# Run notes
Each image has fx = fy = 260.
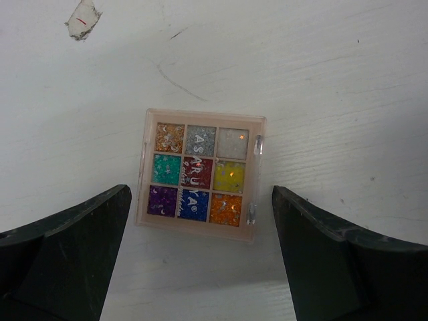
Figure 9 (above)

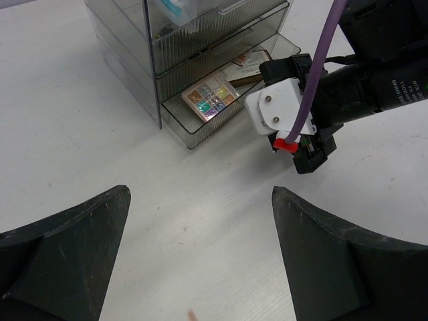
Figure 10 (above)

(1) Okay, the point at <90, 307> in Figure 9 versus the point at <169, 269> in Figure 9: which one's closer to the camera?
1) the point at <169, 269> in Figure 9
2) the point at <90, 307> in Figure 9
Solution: 2) the point at <90, 307> in Figure 9
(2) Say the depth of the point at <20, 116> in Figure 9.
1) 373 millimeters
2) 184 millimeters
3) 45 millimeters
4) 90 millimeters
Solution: 2) 184 millimeters
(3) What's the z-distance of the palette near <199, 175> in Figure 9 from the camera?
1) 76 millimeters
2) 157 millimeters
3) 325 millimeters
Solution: 2) 157 millimeters
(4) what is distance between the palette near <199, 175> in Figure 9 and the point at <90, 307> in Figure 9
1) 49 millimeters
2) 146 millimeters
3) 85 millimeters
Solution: 3) 85 millimeters
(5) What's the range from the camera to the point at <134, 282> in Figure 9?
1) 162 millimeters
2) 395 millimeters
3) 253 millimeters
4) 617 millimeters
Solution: 1) 162 millimeters
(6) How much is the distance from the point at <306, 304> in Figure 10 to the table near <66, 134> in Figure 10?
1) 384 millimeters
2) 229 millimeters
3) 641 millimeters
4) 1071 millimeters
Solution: 1) 384 millimeters
